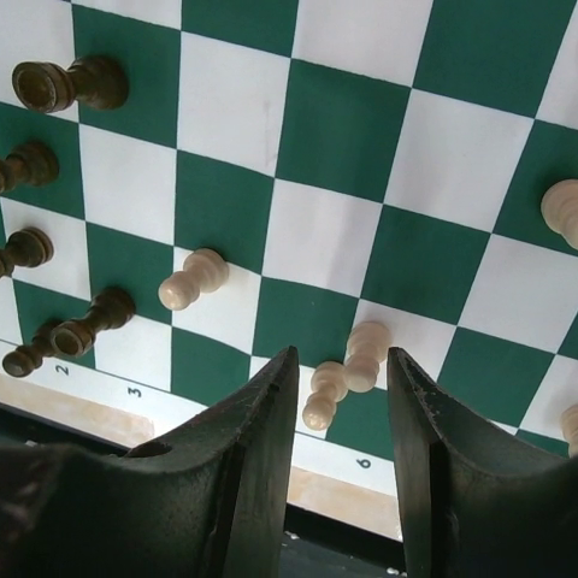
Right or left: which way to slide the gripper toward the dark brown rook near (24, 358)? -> left
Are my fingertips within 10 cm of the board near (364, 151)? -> yep
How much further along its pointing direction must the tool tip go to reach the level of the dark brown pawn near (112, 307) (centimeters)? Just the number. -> 3.6
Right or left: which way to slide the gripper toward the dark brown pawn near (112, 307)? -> left
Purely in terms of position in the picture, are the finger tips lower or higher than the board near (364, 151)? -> lower
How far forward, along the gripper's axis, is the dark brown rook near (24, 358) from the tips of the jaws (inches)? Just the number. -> 0.8
